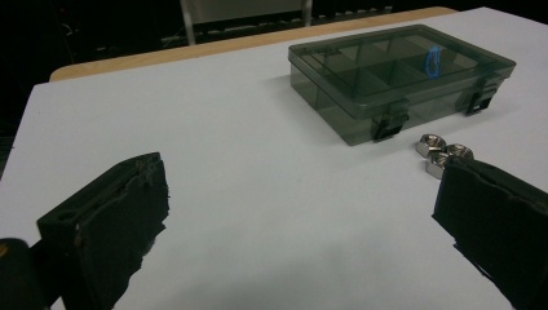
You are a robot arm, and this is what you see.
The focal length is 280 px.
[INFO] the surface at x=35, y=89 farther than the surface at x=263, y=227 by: 5.4 inches
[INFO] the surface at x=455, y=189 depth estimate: 3.2 inches
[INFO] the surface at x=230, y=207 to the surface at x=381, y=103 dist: 5.9 inches
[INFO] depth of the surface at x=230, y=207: 8.2 inches
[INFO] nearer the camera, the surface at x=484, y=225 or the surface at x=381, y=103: the surface at x=484, y=225
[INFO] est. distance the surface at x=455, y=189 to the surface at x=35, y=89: 16.9 inches
